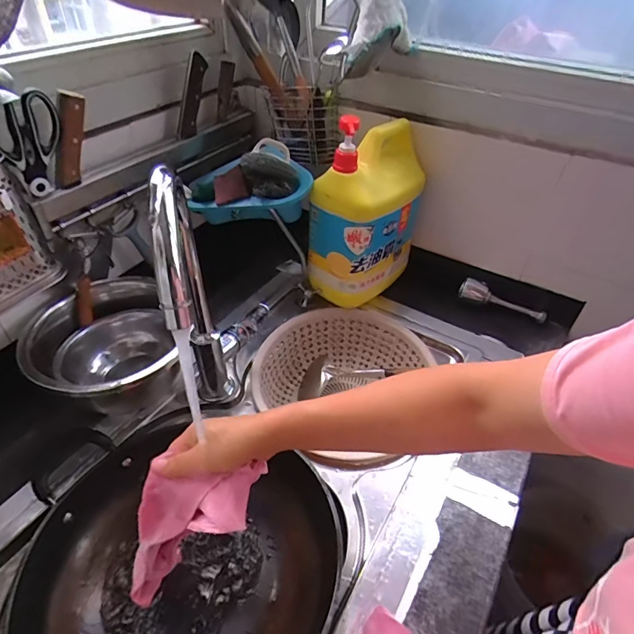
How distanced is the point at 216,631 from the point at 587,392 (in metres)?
0.476

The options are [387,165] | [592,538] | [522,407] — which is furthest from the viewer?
[592,538]

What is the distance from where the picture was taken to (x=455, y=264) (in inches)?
32.76

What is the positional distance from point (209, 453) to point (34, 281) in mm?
334

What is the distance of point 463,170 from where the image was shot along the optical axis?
769mm

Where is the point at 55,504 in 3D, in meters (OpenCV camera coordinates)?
(-0.315, 0.226, 0.519)

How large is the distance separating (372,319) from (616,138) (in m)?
0.448

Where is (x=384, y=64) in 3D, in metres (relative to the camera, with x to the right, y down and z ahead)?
(0.110, -0.410, 0.698)

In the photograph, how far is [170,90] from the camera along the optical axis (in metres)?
0.712

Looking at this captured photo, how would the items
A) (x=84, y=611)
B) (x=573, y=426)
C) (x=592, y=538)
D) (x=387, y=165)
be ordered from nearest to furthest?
(x=573, y=426) < (x=84, y=611) < (x=387, y=165) < (x=592, y=538)

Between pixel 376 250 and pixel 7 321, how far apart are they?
56.8 cm

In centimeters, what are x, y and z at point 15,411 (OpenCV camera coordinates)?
(-41.5, 13.0, 59.3)

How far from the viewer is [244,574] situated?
1.758 ft

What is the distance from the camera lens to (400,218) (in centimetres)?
72.7

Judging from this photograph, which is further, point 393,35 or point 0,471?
point 393,35

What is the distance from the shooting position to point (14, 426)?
23.01 inches

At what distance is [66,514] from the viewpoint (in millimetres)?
521

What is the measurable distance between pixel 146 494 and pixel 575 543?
1104 millimetres

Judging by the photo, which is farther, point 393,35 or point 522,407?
point 393,35

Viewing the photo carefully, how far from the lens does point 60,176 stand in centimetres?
57.2

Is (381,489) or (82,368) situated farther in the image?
(82,368)

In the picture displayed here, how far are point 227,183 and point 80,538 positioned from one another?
53.2cm

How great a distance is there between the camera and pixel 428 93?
2.370 ft
